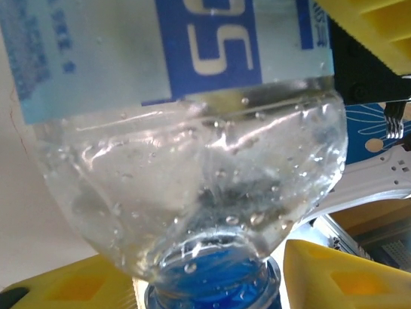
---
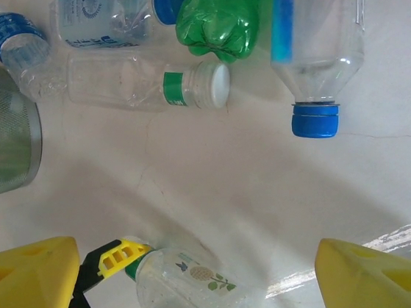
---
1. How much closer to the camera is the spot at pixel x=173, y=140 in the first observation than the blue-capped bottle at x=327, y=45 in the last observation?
12.6 cm
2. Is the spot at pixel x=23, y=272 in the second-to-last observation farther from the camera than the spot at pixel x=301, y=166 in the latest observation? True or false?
true
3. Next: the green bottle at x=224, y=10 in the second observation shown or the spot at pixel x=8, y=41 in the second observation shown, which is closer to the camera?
the green bottle at x=224, y=10 in the second observation shown
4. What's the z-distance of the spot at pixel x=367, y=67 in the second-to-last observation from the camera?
roughly 9.4 cm
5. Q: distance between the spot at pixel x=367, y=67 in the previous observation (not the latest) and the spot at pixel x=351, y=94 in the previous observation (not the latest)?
roughly 1.0 cm
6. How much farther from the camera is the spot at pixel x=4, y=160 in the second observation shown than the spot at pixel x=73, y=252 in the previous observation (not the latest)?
7.2 cm
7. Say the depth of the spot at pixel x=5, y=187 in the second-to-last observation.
roughly 31.9 cm
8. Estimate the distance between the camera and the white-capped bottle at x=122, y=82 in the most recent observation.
roughly 26.3 cm
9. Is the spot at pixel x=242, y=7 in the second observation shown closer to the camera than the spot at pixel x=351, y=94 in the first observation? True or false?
false
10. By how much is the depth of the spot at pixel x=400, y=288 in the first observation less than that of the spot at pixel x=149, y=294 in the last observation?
19.8 cm
